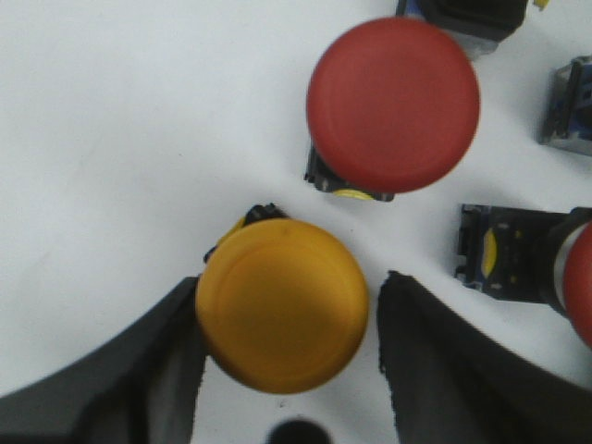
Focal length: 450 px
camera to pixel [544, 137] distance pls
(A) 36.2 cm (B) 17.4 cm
B
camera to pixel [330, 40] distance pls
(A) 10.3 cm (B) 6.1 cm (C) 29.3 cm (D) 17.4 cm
D
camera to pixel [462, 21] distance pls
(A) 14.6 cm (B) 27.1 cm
A
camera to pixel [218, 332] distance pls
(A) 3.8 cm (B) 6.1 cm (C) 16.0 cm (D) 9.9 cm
D
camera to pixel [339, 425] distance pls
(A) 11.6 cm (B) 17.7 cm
B
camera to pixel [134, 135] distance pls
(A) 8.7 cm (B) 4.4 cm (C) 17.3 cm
C
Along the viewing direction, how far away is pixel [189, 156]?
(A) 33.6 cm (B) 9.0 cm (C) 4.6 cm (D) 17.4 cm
D
